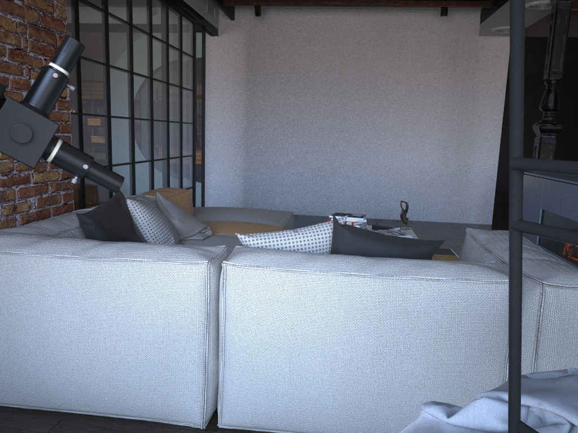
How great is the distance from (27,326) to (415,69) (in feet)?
19.1

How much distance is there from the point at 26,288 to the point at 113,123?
90.2 inches

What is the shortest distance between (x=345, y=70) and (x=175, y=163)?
269 centimetres

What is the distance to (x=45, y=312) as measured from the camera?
1832mm

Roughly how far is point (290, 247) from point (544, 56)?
24.2ft

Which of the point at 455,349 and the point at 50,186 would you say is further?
the point at 50,186

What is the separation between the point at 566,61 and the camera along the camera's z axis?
8.11 meters

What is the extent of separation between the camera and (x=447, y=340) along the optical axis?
1694 millimetres

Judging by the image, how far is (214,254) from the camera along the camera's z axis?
1.91 m

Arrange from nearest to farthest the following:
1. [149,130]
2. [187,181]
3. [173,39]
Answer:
[149,130] < [173,39] < [187,181]

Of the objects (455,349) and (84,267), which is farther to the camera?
(84,267)

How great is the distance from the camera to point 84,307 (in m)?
1.82

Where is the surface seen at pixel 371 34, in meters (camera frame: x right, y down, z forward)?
(1.07, -2.41, 6.49)

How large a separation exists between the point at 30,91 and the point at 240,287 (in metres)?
1.32

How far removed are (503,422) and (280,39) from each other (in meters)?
6.57

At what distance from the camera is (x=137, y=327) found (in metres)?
1.80

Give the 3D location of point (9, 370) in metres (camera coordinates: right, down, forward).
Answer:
(-1.05, 0.57, 1.89)

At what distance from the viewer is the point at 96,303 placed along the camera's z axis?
181 centimetres

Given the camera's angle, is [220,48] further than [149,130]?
Yes

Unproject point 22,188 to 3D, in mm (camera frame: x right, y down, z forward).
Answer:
(-1332, -159, 2499)

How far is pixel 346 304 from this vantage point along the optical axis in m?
1.73

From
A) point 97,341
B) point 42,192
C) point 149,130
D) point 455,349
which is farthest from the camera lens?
point 149,130

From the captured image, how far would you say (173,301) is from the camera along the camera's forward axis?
179 cm
